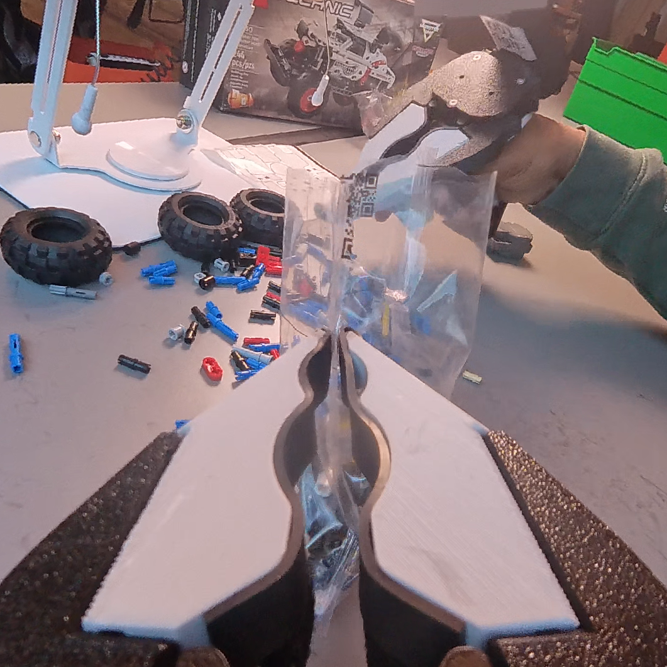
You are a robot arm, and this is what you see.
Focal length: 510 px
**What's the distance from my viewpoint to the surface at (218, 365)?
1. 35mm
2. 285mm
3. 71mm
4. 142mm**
2

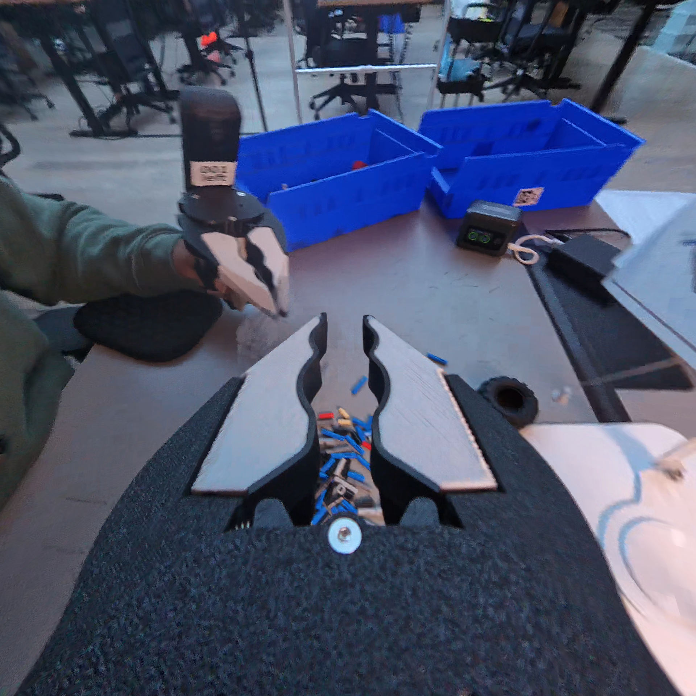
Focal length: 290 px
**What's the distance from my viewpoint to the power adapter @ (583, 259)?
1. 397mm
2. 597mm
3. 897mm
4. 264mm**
1

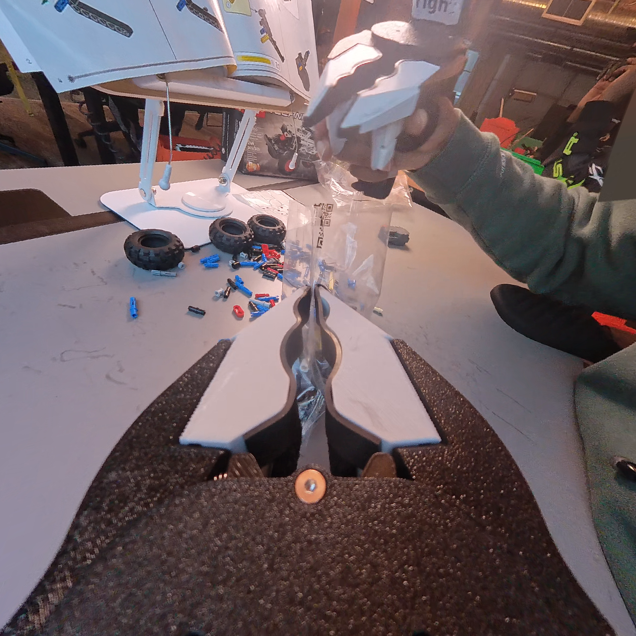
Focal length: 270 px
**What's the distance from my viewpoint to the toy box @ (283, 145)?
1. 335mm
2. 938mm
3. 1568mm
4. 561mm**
4

